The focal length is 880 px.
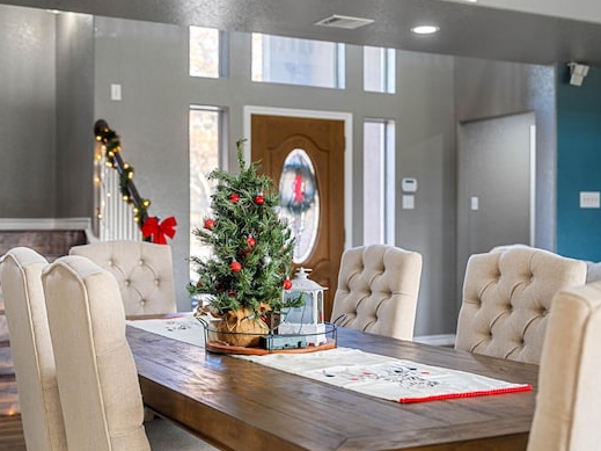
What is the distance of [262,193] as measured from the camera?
2.77 meters

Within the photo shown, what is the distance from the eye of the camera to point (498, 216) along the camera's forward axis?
26.4ft

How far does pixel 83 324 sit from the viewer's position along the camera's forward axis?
6.51ft

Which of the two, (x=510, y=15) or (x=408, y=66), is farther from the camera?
(x=408, y=66)

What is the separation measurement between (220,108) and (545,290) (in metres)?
4.75

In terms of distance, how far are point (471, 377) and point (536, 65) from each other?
5.24m

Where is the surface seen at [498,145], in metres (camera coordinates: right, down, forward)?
(1.82, -0.74, 8.13)

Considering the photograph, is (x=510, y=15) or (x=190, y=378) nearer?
(x=190, y=378)

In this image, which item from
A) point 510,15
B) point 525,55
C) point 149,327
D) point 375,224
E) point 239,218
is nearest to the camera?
point 239,218

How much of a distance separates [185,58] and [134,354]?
4.57 m

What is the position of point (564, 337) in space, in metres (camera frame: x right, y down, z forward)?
(0.39, 0.17, 1.31)

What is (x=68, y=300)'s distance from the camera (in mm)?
2042

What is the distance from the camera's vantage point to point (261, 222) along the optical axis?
2706 millimetres

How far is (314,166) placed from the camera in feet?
24.7

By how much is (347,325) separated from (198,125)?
3.81 meters

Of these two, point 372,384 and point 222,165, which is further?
point 222,165

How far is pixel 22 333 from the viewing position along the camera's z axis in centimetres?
262

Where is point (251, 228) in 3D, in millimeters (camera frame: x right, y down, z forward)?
(-150, 11, 2717)

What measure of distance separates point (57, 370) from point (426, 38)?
397 cm

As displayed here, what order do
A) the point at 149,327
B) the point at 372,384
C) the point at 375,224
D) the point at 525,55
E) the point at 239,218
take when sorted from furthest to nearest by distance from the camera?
1. the point at 375,224
2. the point at 525,55
3. the point at 149,327
4. the point at 239,218
5. the point at 372,384

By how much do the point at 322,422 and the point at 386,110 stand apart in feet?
21.0

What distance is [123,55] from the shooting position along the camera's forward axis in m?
6.76

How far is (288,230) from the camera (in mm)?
2791
